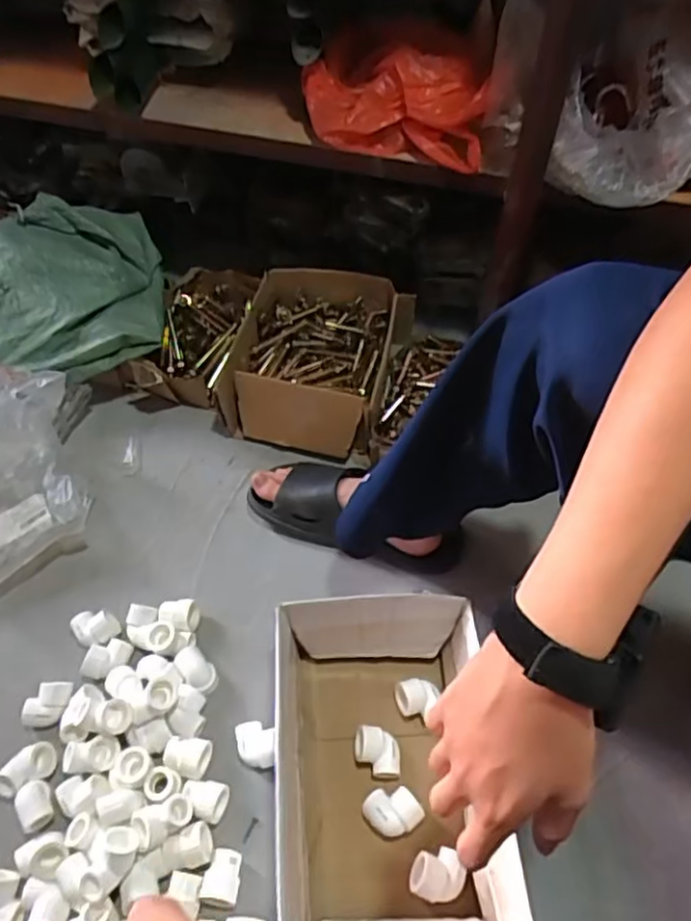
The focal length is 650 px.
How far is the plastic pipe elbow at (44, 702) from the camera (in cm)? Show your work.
Opposite edges: (58, 681), (32, 728)
Actual size ≈ 5.9 cm
Apparent size = √((58 − 32)² + (728 − 681)²) = 54 px
Distance = focal length × actual size ÷ apparent size = 650 × 5.9 ÷ 54 = 71.0 cm
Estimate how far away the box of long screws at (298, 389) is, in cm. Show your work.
Opposite edges: (345, 271), (279, 448)
Actual size ≈ 28.5 cm
Apparent size = √((345 − 279)² + (448 − 271)²) = 189 px
Distance = focal length × actual size ÷ apparent size = 650 × 28.5 ÷ 189 = 98.0 cm
